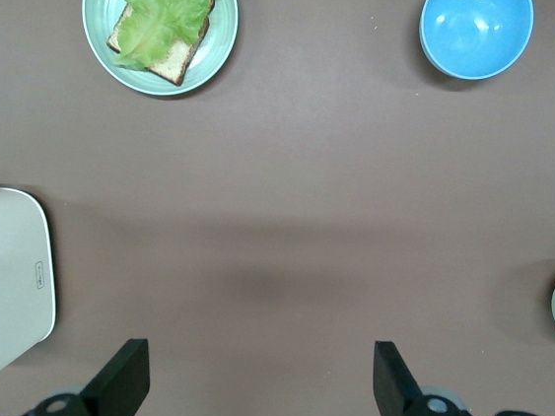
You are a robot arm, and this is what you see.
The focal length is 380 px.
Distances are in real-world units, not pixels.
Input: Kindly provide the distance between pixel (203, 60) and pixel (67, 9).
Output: 194 millimetres
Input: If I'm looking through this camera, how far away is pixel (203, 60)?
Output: 502 millimetres
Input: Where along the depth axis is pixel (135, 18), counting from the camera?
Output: 469 millimetres
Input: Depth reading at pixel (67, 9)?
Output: 507 millimetres
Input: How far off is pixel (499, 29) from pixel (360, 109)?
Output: 200 millimetres
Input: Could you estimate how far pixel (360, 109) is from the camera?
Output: 511 millimetres
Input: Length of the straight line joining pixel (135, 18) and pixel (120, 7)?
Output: 47 millimetres
